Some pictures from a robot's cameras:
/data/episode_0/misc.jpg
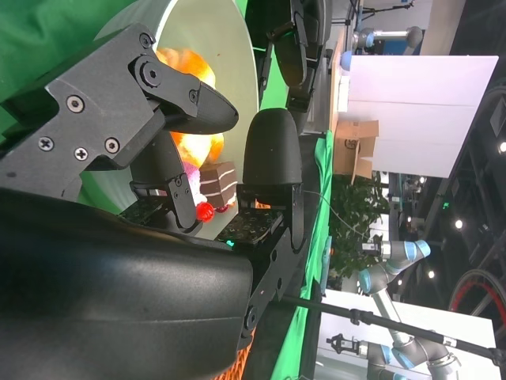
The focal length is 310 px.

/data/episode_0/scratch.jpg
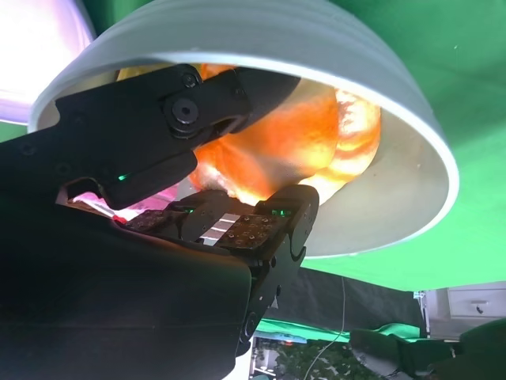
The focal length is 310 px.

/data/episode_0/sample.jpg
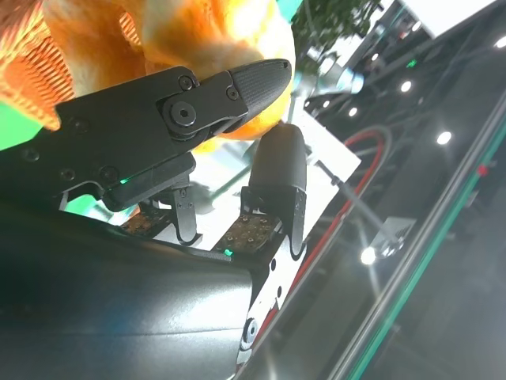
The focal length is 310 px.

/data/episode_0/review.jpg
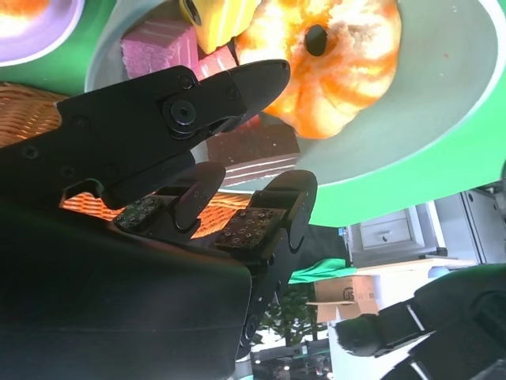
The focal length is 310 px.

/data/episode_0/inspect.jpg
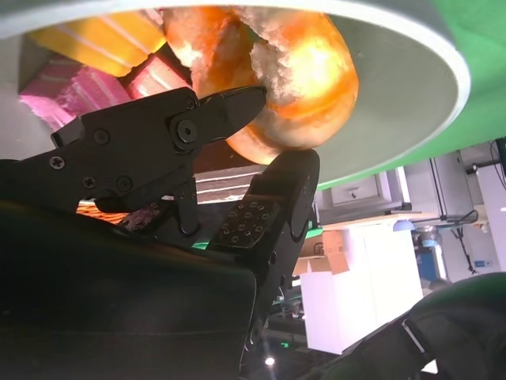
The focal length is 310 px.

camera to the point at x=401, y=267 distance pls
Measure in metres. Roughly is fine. 2.3 metres
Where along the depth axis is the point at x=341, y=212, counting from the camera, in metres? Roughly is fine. 2.4 metres
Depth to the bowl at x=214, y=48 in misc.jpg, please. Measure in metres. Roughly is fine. 0.3 metres
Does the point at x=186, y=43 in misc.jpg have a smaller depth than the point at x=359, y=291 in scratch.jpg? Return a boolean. true
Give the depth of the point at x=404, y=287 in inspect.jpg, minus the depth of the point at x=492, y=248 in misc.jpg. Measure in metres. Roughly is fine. -2.6 metres
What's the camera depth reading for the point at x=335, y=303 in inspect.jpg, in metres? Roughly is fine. 2.7 metres
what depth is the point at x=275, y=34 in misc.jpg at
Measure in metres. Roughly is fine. 0.3 metres
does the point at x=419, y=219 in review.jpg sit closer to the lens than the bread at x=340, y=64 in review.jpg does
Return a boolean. false
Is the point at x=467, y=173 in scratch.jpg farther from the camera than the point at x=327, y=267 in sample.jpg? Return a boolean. false
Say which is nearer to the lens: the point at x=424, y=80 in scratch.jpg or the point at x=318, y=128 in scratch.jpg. the point at x=318, y=128 in scratch.jpg
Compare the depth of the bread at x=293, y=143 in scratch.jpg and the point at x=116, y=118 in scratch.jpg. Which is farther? the bread at x=293, y=143 in scratch.jpg
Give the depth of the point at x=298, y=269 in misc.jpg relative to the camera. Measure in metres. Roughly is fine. 1.0 metres
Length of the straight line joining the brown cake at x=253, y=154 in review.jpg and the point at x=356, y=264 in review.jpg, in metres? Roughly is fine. 2.4 metres
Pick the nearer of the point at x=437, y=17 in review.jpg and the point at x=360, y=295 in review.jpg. the point at x=437, y=17 in review.jpg
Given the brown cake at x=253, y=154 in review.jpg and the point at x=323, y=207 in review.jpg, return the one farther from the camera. the point at x=323, y=207 in review.jpg
